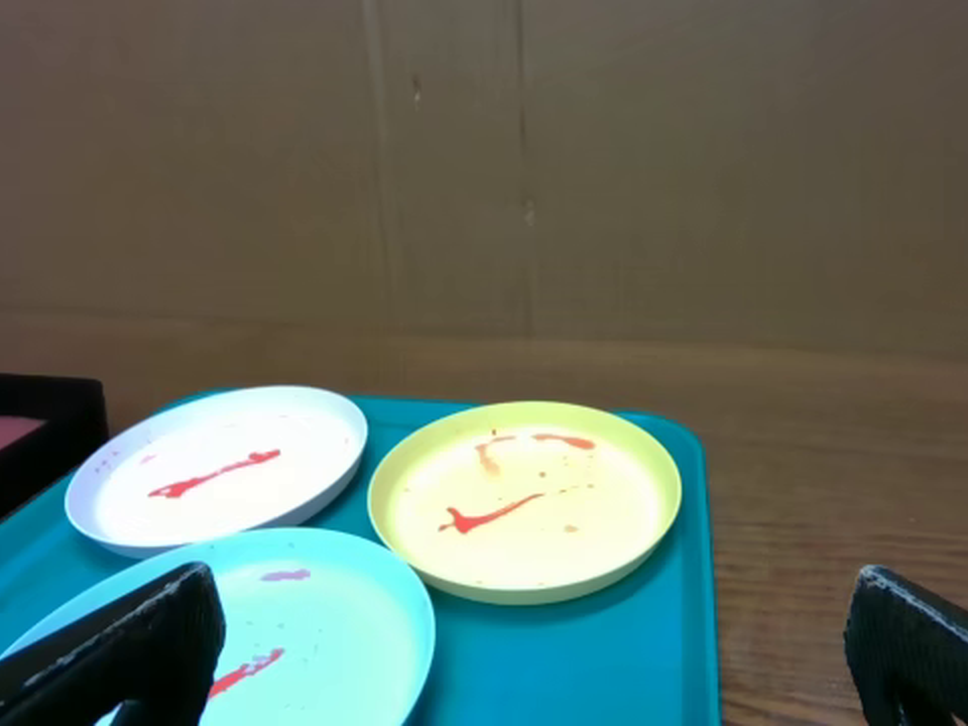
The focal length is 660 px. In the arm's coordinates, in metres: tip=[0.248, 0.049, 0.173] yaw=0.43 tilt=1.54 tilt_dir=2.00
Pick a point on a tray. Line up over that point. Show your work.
Tray: pixel (676, 626)
Where the gripper would land: below the picture
Error right in the picture ≈ 0.062 m
Error up in the picture ≈ 0.156 m
Picture right, in the arm's axes = (cos(yaw), sin(yaw)) = (cos(0.43), sin(0.43)) = (0.909, 0.417)
Picture up, in the arm's axes = (-sin(yaw), cos(yaw)) = (-0.417, 0.909)
Move = error right · picture right + error up · picture up = 0.062 · (0.909, 0.417) + 0.156 · (-0.417, 0.909) = (-0.009, 0.168) m
Goal = tip + move = (0.248, 0.049) + (-0.009, 0.168) = (0.239, 0.217) m
Distance to move = √((-0.009)² + 0.168²) = 0.168 m
Already lined up (within 0.02 m)? 0.168 ≥ 0.02, so no
